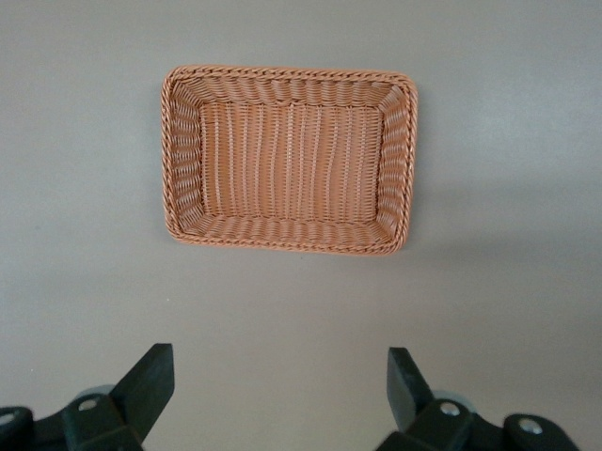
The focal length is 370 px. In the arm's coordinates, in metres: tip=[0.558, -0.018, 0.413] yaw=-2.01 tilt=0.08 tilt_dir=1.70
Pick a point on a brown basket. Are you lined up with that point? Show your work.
Brown basket: pixel (287, 159)
Where the gripper would land: (314, 239)
Error right in the picture ≈ -0.040 m
Error up in the picture ≈ 0.116 m
Picture right, in the arm's axes = (cos(yaw), sin(yaw)) = (cos(-2.01), sin(-2.01)) = (-0.425, -0.905)
Picture up, in the arm's axes = (-sin(yaw), cos(yaw)) = (0.905, -0.425)
Move = error right × picture right + error up × picture up = -0.040 × (-0.425, -0.905) + 0.116 × (0.905, -0.425) = (0.122, -0.013) m
New position = tip + move = (0.558, -0.018) + (0.122, -0.013) = (0.680, -0.031) m
Distance to move = √(0.122² + (-0.013)²) = 0.123 m
Lined up (within 0.02 m)? 0.123 ≥ 0.02, so no
